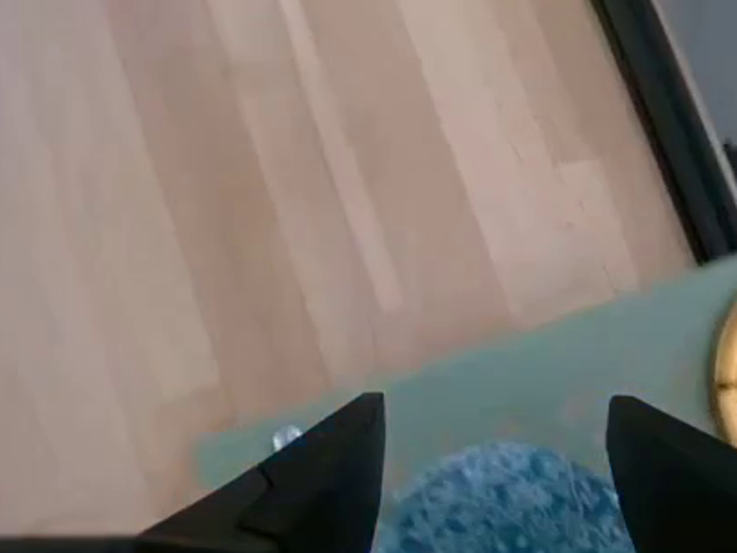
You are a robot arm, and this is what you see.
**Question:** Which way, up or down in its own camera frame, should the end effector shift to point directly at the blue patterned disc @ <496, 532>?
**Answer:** down

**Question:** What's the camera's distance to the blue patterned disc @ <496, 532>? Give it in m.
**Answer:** 0.105 metres

